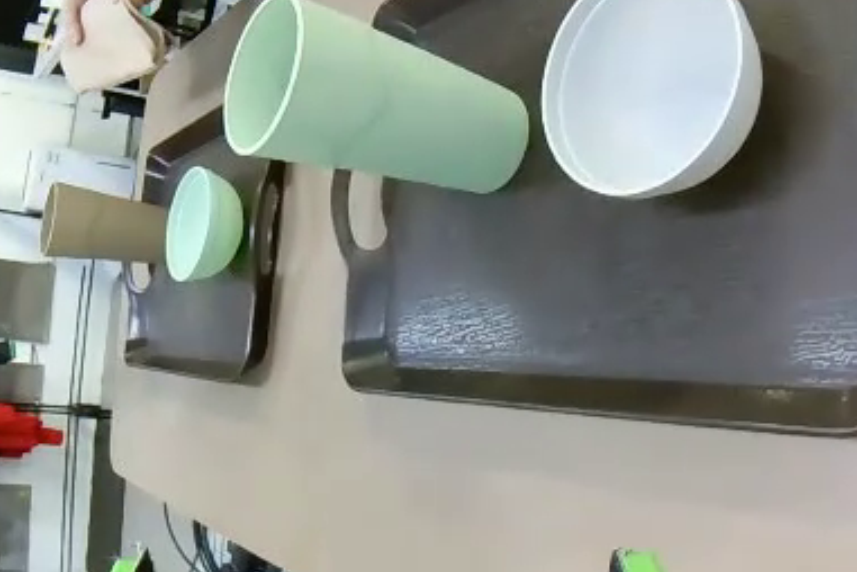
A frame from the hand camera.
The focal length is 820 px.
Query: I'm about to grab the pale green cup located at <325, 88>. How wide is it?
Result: 0.073 m
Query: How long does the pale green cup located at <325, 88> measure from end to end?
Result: 0.170 m
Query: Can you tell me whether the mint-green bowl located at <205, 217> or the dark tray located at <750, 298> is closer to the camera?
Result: the dark tray
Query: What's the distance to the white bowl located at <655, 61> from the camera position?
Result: 0.371 m
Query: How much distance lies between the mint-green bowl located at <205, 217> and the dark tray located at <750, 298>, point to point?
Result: 0.588 m
